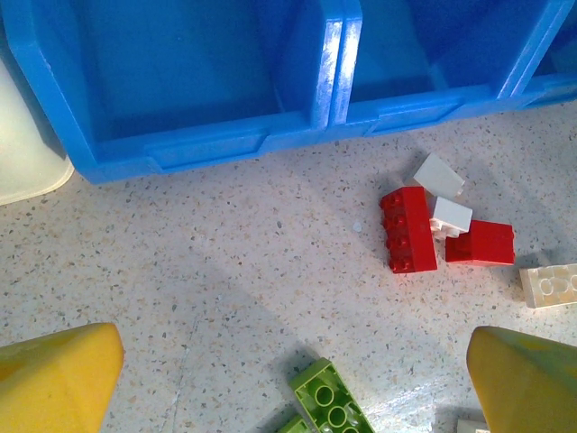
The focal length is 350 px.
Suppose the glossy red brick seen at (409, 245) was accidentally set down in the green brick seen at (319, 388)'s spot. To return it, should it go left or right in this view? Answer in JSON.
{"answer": "right"}
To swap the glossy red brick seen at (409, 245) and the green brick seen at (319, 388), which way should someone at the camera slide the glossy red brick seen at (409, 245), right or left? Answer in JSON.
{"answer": "left"}
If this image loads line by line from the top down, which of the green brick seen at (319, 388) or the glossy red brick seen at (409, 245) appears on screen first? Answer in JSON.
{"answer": "the glossy red brick"}
